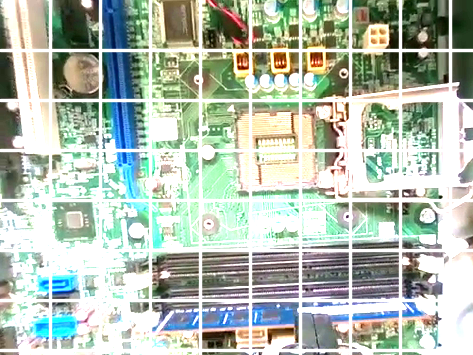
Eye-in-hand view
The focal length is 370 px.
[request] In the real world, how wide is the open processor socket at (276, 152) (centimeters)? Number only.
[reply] 4.0
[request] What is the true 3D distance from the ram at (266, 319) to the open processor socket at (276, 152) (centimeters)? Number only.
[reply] 8.6
